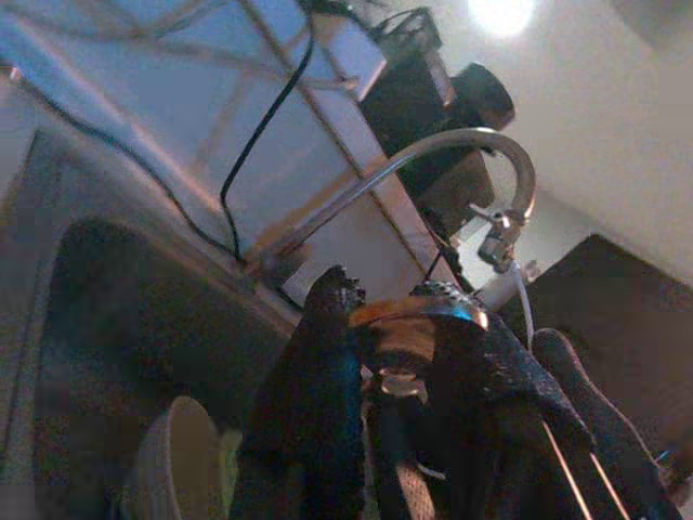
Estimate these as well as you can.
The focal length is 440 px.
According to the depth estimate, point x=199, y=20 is 38.0 centimeters from the camera.
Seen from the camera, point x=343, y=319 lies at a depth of 7.6 centimeters.
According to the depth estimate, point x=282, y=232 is 55.7 centimeters from the camera.
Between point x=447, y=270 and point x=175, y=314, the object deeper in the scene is point x=447, y=270.
